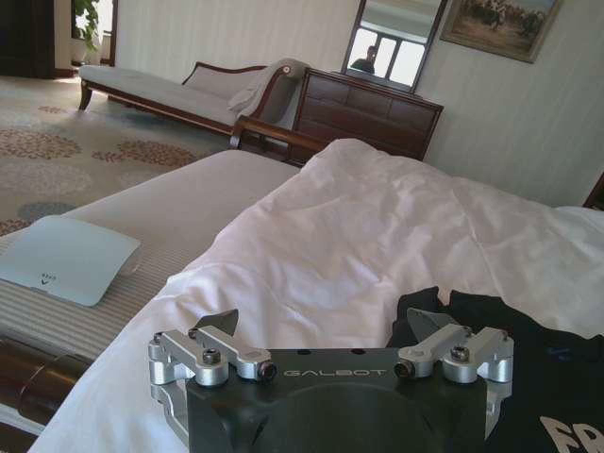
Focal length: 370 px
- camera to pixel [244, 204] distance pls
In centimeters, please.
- roughly 120.9 cm
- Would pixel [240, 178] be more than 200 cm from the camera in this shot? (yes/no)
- no
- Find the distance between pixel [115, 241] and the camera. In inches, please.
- roughly 27.6 in
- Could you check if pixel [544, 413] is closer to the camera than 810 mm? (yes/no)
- yes
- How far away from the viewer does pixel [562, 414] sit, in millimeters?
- roughly 422 mm
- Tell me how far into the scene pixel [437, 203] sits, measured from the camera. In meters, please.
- roughly 1.081 m
